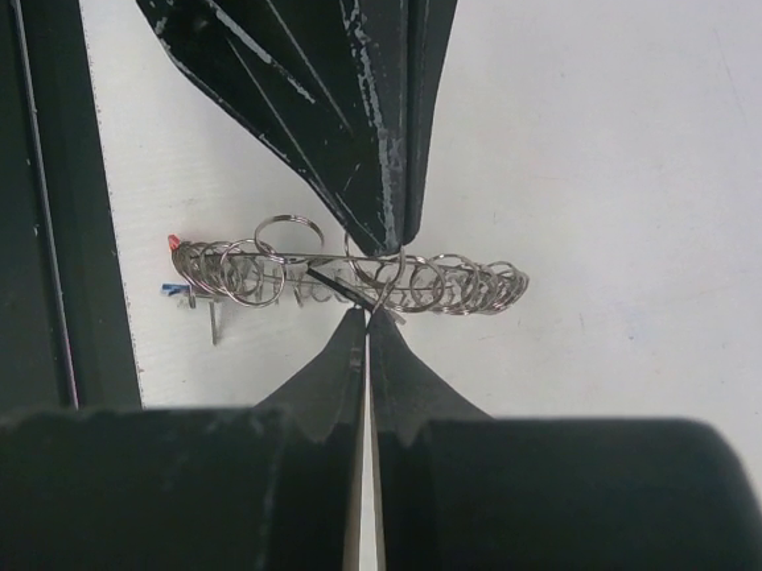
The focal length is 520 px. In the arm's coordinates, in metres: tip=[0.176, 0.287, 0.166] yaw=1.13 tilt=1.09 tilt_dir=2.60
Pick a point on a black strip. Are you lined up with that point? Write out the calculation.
Black strip: at (77, 194)
Spot straight below the gripper: (320, 343)
Error right in the picture ≈ -0.138 m
Error up in the picture ≈ 0.081 m
Picture right, in the arm's axes = (cos(yaw), sin(yaw)) = (cos(1.13), sin(1.13)) = (0.427, 0.904)
Picture up, in the arm's axes = (-sin(yaw), cos(yaw)) = (-0.904, 0.427)
Move = error right × picture right + error up × picture up = -0.138 × (0.427, 0.904) + 0.081 × (-0.904, 0.427) = (-0.132, -0.090) m
New position = tip + move = (0.176, 0.287) + (-0.132, -0.090) = (0.044, 0.197) m
Length of the move = √((-0.132)² + (-0.090)²) = 0.160 m
Lined up (within 0.02 m)? 0.160 ≥ 0.02, so no
